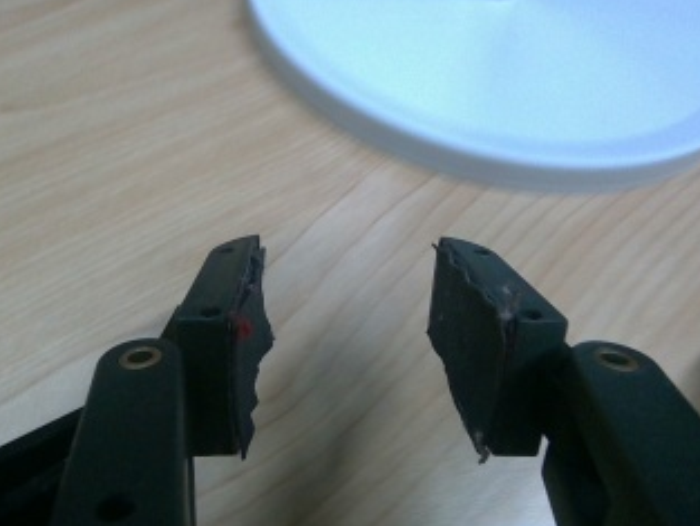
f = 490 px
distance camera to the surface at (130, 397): 6.0 centimeters.
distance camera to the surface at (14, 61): 16.6 centimeters.
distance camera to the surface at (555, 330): 7.4 centimeters.
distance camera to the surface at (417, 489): 11.0 centimeters.
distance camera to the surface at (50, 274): 12.5 centimeters.
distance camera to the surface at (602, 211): 16.1 centimeters.
